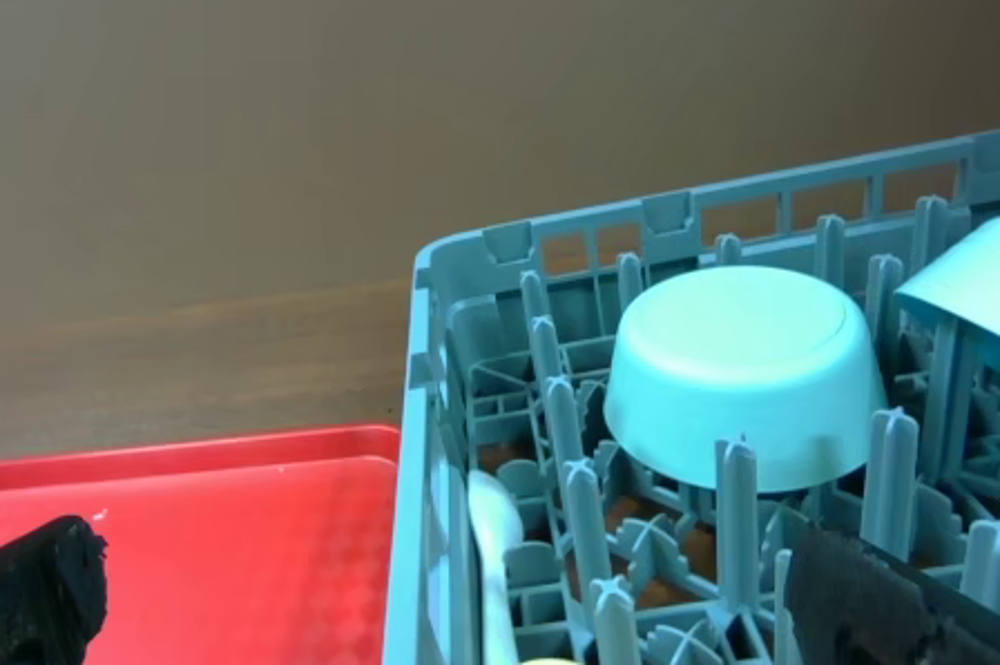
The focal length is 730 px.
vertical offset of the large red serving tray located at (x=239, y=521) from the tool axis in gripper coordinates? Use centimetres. down 21cm
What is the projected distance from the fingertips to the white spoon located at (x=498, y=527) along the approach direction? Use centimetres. 16cm
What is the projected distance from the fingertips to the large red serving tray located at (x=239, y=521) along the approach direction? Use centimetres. 23cm
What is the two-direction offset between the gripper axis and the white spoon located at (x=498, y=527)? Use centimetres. right 2cm / down 14cm
